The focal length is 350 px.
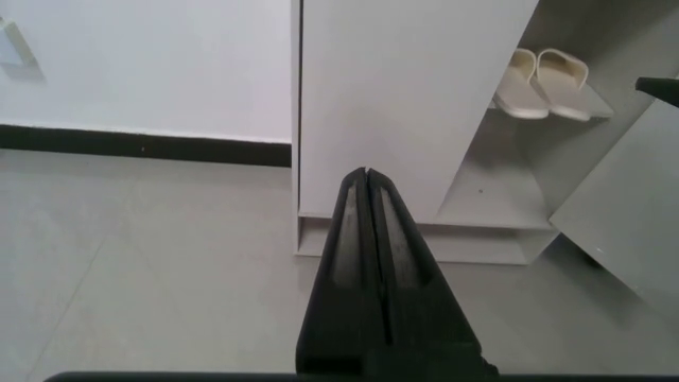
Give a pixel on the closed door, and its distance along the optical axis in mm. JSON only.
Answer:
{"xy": [403, 96], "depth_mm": 363}

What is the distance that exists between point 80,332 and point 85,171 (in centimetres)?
32.0

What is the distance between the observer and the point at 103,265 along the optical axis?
543 millimetres

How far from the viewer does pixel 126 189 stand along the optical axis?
2.095 feet

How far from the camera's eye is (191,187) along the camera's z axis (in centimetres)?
65.7

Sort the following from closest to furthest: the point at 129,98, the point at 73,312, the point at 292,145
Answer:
the point at 292,145, the point at 73,312, the point at 129,98

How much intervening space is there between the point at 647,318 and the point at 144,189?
914mm

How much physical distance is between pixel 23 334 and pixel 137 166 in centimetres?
32.4

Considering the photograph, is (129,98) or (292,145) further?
(129,98)

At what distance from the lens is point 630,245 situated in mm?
443

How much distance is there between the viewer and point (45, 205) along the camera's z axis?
1.974 ft

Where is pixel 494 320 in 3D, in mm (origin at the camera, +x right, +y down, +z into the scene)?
(255, 204, 553)

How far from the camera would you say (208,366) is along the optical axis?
464 millimetres

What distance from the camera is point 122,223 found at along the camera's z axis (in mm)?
595

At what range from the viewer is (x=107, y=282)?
0.525 m

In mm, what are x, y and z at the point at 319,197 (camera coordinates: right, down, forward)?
(-23, 5, 474)

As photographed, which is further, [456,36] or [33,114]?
[33,114]

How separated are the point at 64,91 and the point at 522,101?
2.365ft
